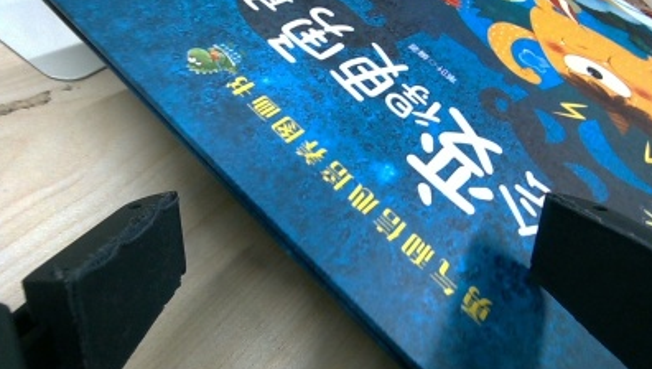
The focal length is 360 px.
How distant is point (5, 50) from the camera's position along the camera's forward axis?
0.429ft

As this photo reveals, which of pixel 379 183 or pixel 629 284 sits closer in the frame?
pixel 629 284

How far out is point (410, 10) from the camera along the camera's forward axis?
0.528ft

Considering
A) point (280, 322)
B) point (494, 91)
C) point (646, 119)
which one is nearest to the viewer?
point (280, 322)

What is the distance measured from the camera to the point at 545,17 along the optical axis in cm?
19.2

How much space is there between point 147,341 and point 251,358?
0.030 m

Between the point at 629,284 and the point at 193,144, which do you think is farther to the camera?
the point at 193,144

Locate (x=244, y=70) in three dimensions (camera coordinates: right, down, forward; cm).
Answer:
(-2.4, -3.4, 10.4)

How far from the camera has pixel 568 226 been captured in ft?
0.255

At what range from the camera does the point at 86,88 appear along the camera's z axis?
0.133m

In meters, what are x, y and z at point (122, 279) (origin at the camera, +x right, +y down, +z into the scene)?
(-0.035, 0.016, 0.061)

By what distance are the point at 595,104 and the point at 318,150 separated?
0.142 m

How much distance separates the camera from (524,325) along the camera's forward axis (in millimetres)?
86

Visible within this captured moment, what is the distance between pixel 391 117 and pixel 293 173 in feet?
0.128

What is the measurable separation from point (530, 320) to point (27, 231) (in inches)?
5.55

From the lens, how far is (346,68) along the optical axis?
12.0 cm

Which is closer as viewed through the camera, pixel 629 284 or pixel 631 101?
pixel 629 284

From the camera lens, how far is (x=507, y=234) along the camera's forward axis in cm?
9.8

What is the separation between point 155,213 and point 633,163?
169 millimetres

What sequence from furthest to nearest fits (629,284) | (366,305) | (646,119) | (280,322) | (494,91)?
(646,119), (494,91), (280,322), (366,305), (629,284)

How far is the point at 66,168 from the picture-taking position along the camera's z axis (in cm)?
11.7

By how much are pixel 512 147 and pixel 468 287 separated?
5.8 centimetres

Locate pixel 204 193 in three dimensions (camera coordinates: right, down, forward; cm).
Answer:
(-4.3, 0.3, 12.8)
